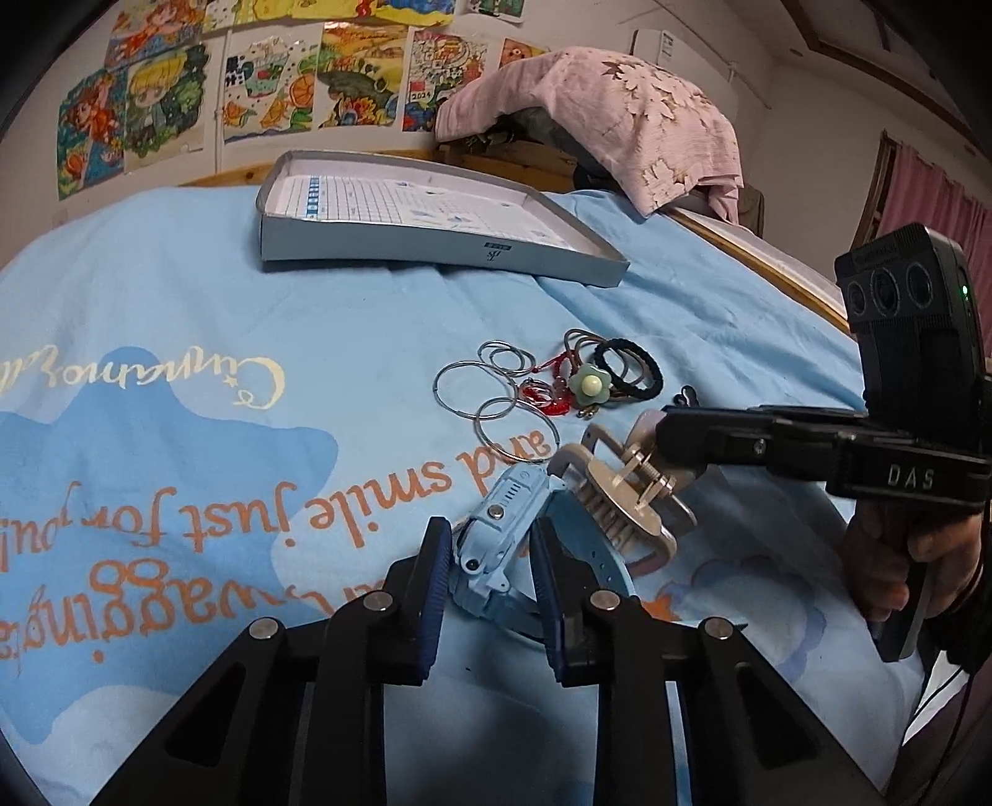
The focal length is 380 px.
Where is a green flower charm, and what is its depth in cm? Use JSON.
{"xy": [590, 384], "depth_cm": 20.6}
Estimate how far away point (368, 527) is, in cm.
13.8
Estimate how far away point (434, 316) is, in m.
0.248
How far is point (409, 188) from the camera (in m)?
0.377
